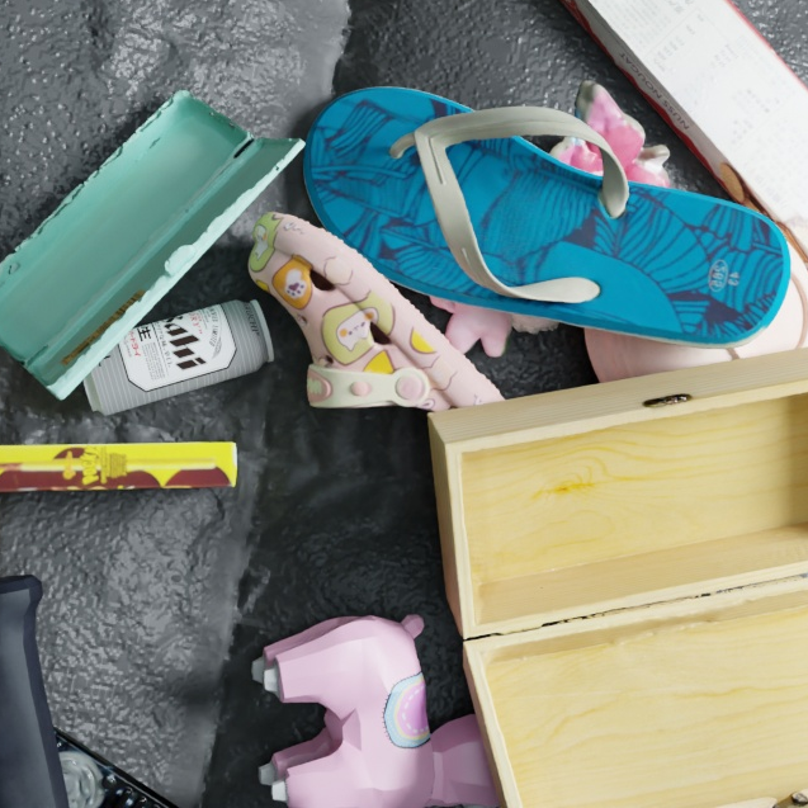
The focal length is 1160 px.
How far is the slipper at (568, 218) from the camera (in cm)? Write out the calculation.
Opposite edges: (302, 156), (789, 285)
Physical size across the line of sight ~ 28.5 cm
Size in the image = sqrt((789 - 302)**2 + (285 - 156)**2) = 504 px
Distance = focal length * physical size / size in the image = 1160 * 28.5 / 504 = 65.6 cm
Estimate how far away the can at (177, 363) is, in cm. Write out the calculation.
Opposite edges: (83, 384), (268, 329)
Physical size across the line of sight ~ 11.1 cm
Size in the image = sqrt((268 - 83)**2 + (384 - 329)**2) = 193 px
Distance = focal length * physical size / size in the image = 1160 * 11.1 / 193 = 66.7 cm
